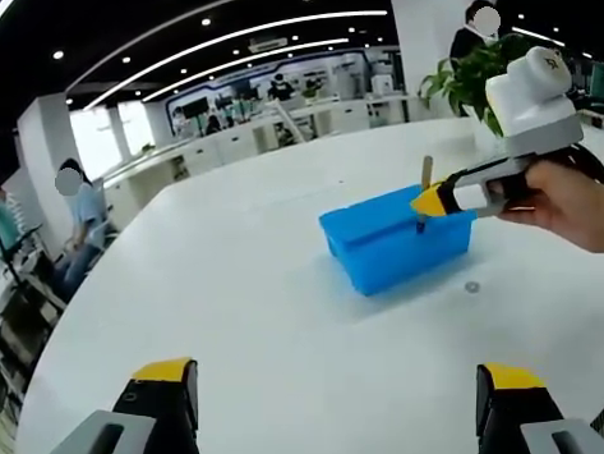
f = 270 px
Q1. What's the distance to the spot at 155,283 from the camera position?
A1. Its depth is about 41.6 centimetres.

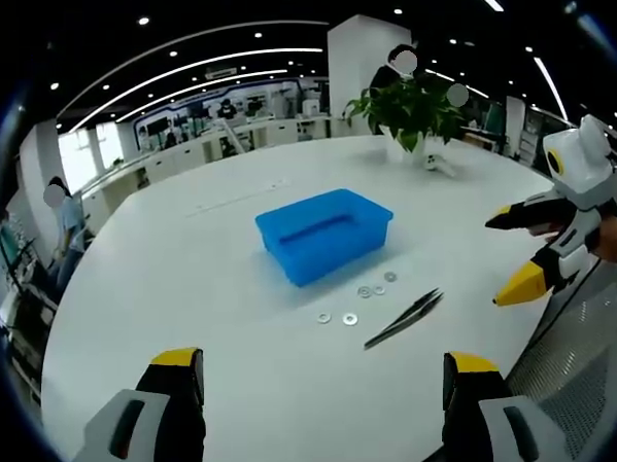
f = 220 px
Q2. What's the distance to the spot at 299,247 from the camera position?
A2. Its depth is about 33.0 centimetres.

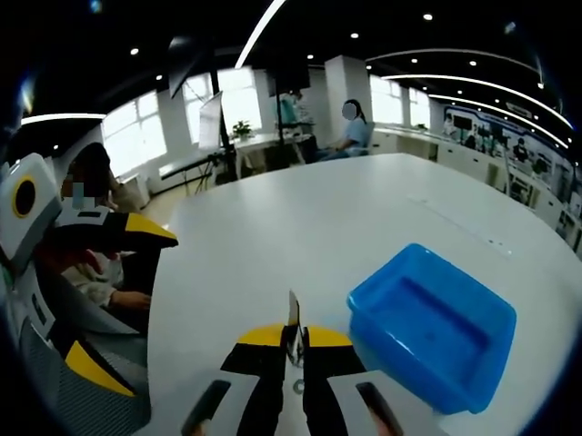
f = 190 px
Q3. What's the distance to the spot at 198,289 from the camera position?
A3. Its depth is about 24.1 centimetres.

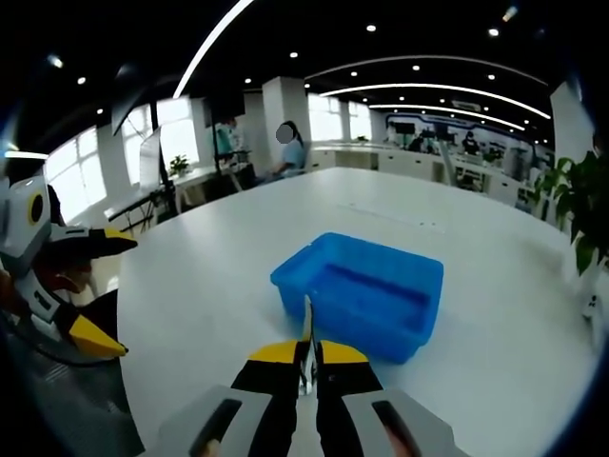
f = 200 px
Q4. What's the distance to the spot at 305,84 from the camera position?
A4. Its depth is about 365.9 centimetres.

